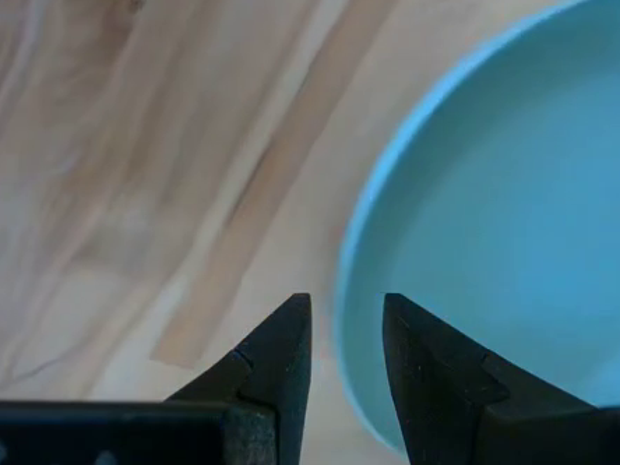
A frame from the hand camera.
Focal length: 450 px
Distance of pixel column 324, row 119 from the lens?
(A) 5.3in
(B) 2.5in
A
Distance of pixel column 400, row 13 from the lens?
(A) 5.1in
(B) 2.3in
A
Distance of pixel column 594, row 136 from the lens?
(A) 3.3in
(B) 6.3in
B
Distance of pixel column 24, row 189 from the lens?
(A) 1.5in
(B) 3.2in
(C) 2.2in
(D) 4.7in
D
Distance of pixel column 384, row 23 from the lens?
(A) 3.4in
(B) 5.1in
B
